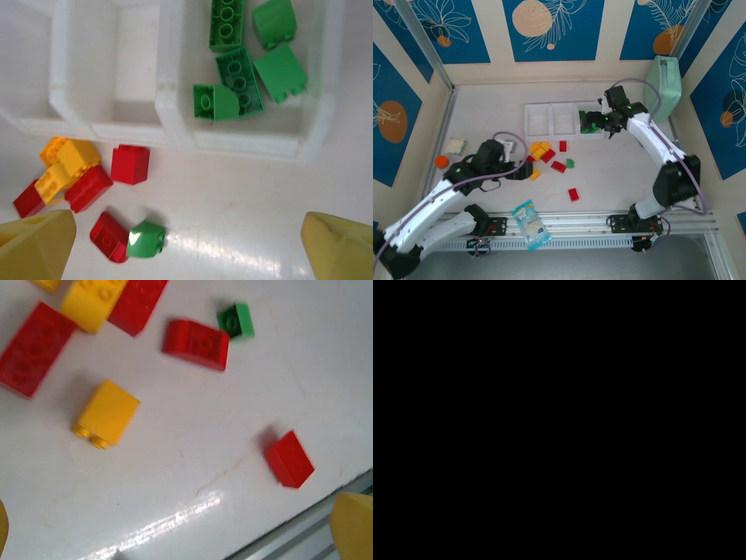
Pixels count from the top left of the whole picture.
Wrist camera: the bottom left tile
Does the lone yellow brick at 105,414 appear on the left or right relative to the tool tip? Left.
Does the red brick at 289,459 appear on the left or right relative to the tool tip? Right.
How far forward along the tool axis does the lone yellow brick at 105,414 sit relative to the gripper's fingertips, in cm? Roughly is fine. 13 cm.
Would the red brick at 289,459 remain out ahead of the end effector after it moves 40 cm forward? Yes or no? No.
